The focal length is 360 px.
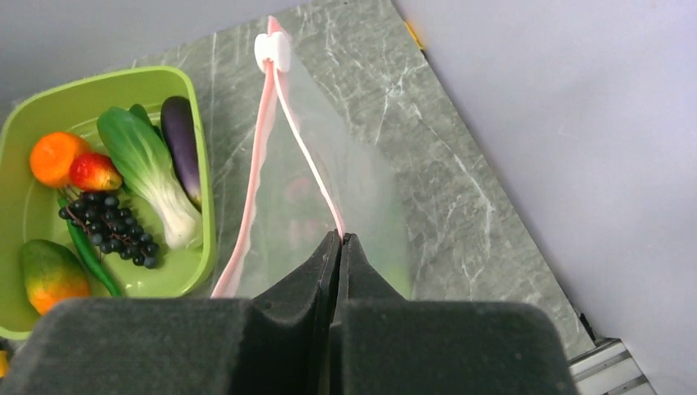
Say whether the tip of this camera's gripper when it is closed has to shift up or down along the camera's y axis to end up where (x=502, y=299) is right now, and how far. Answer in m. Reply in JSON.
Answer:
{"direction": "down", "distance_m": 0.119}

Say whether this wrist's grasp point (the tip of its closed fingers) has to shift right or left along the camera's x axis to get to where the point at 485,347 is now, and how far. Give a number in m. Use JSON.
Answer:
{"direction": "right", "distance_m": 0.017}

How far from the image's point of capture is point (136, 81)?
53.7 centimetres

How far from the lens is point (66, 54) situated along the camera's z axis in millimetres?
588

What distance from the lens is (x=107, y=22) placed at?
22.35 inches

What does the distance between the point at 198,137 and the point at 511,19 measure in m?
0.41

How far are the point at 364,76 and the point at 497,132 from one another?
0.24 meters

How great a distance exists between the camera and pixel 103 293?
48.9 cm

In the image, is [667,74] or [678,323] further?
[678,323]

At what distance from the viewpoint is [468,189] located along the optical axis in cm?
52.5

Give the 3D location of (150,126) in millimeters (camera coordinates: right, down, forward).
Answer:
(-297, -101, 513)

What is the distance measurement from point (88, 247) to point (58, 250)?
1.43 inches

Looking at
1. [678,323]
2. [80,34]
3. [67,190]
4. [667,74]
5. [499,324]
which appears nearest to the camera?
[499,324]

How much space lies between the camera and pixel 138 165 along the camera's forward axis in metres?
0.48

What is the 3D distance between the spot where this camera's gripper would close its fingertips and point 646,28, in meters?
0.28

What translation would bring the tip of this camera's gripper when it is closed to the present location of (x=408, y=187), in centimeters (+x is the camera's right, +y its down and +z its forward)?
(8.6, -3.1, 38.1)

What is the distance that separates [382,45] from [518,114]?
11.37 inches

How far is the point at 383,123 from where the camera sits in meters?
0.57

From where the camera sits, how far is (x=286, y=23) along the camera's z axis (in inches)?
25.70

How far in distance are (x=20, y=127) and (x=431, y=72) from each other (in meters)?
0.63

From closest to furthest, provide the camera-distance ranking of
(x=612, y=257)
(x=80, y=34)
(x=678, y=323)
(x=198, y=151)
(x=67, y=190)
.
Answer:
1. (x=678, y=323)
2. (x=612, y=257)
3. (x=198, y=151)
4. (x=67, y=190)
5. (x=80, y=34)

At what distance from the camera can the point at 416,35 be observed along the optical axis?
2.134 ft

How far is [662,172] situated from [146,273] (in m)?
0.59

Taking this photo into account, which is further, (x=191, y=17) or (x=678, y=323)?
(x=191, y=17)

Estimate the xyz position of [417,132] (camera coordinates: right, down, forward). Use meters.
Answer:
(0.099, -0.099, 0.563)

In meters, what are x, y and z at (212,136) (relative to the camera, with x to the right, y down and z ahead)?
(-0.230, -0.096, 0.575)

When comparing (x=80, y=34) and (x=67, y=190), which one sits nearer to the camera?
(x=67, y=190)
